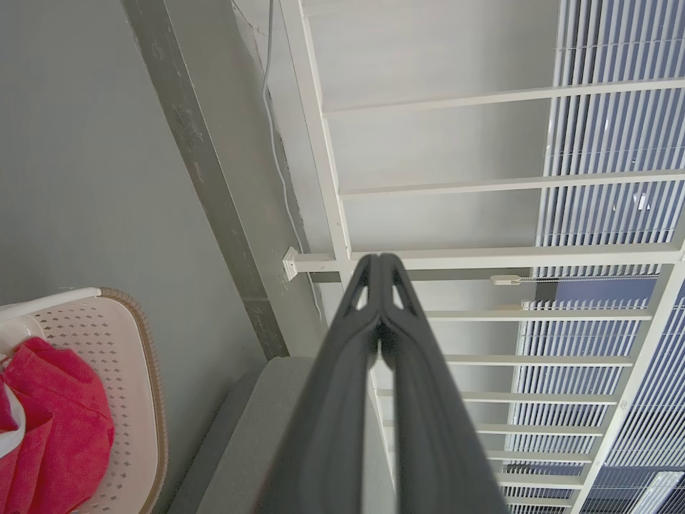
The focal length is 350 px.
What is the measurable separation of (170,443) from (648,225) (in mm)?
1188

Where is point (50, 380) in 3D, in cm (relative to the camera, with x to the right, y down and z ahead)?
(-31.9, 13.5, 39.3)

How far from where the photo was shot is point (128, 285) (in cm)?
57.9

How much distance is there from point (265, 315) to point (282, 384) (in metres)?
0.227

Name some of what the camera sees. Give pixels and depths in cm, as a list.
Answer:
- basket (125, 357): 44.4 cm

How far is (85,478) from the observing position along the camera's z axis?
0.409 m

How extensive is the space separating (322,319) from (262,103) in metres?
0.739

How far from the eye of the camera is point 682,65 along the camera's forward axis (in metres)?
0.623

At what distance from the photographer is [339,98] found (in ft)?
3.096

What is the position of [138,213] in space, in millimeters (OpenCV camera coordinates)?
(-340, -73, 599)

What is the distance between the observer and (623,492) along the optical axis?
1.519m

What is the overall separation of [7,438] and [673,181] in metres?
1.234

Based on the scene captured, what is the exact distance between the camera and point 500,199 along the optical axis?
3.327 feet

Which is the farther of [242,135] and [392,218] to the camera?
[392,218]

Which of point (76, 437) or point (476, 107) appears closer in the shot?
point (76, 437)

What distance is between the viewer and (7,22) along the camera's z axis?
406 millimetres

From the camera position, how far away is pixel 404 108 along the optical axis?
69.3 centimetres

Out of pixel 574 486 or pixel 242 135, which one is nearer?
pixel 242 135
